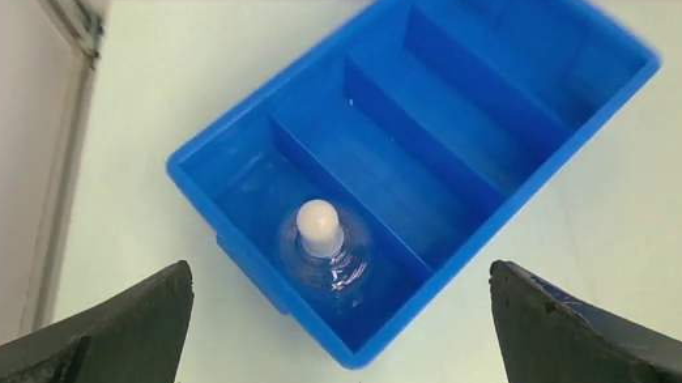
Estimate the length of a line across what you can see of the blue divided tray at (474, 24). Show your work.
Physical span ≈ 19.5 cm
Edge pixels: (323, 41), (506, 220)
Span in the image = √((506 - 323)² + (220 - 41)²) = 256 px
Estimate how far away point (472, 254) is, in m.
0.339
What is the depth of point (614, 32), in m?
0.407
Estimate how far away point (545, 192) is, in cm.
44.3
